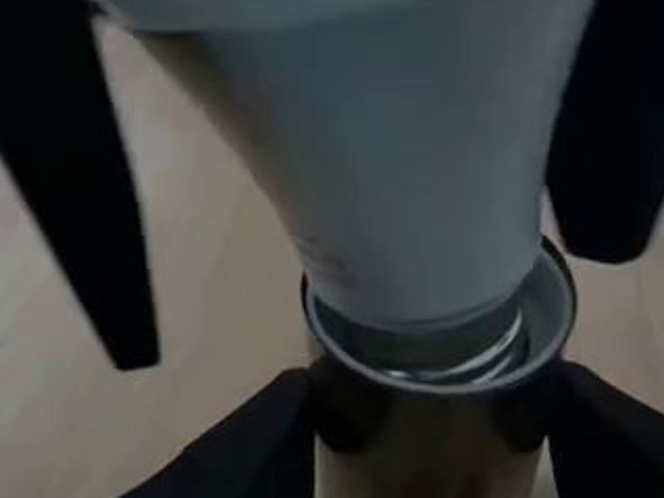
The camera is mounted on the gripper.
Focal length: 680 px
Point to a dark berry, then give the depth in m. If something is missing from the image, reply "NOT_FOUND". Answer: NOT_FOUND
Please tell me the depth of the metal socket post located at column 425, row 476 as seen from the camera. Give it in m. Round it. Number only. If something is missing from the image, reply "NOT_FOUND". Answer: 0.10
Which of the two, the spot at pixel column 340, row 342 or the spot at pixel column 234, row 192, is further from the camera? Answer: spot at pixel column 234, row 192
